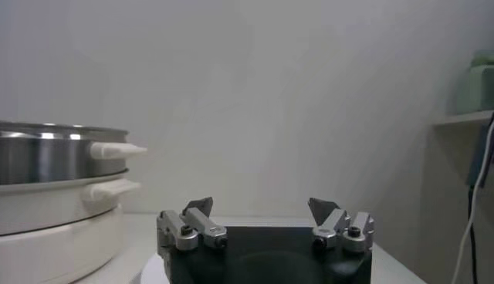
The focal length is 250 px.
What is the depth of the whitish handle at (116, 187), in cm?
38.6
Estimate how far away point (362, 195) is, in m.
0.73
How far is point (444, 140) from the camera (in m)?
0.73
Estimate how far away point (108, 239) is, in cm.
40.3
